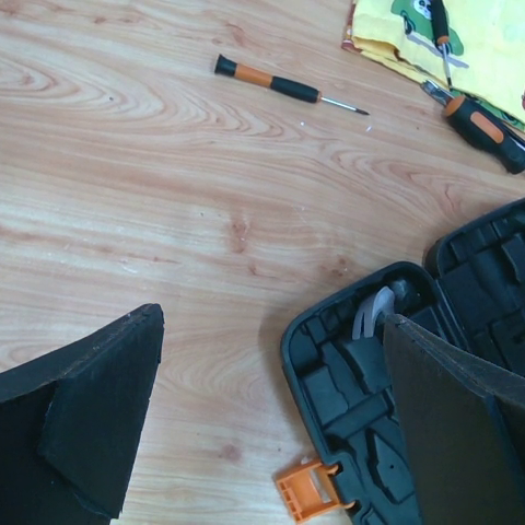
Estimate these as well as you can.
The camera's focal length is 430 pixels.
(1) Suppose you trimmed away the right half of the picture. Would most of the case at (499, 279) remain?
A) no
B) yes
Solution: A
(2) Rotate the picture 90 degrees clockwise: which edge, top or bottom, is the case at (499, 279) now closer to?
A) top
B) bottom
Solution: B
